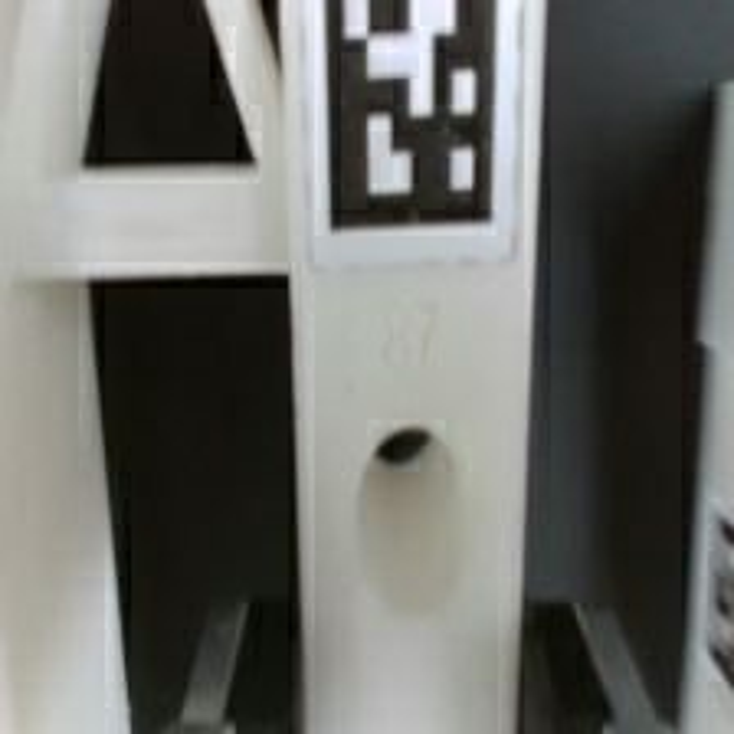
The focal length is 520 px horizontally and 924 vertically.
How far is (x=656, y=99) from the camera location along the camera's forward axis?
0.11 m

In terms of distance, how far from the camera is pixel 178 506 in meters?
0.12

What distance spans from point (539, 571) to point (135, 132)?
11.0cm

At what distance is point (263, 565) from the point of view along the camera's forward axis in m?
0.12

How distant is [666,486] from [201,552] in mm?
113

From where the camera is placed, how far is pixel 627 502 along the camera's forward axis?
0.13m

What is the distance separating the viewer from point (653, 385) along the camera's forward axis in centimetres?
12.3

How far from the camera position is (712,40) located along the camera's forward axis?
0.367 feet

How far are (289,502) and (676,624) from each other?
99 mm

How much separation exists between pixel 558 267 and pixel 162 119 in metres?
0.09

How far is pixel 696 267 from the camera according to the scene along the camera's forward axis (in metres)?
0.12

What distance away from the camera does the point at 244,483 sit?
0.12 meters

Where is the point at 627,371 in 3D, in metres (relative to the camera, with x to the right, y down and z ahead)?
(0.060, 0.001, 0.123)

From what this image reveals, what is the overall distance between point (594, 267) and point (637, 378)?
1.9 centimetres

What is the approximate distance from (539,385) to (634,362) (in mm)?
22

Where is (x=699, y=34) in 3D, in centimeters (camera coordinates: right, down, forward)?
(7.1, -4.0, 11.2)

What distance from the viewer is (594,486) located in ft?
0.41

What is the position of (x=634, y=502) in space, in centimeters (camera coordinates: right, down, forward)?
(6.4, 2.0, 12.7)
